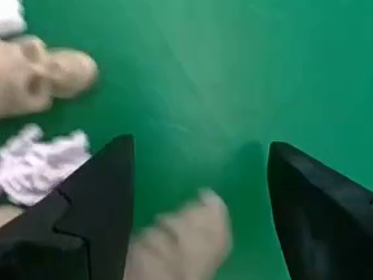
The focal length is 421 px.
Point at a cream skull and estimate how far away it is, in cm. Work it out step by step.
Location: (18, 77)
Endpoints: (19, 37), (24, 114)
Apparent size = √((24 − 19)² + (114 − 37)²) = 77 px
Actual size ≈ 1.9 cm
Distance = focal length × actual size ÷ apparent size = 421 × 1.9 ÷ 77 = 10.4 cm
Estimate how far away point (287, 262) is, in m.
0.090
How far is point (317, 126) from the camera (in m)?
0.114
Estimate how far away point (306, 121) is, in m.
0.113
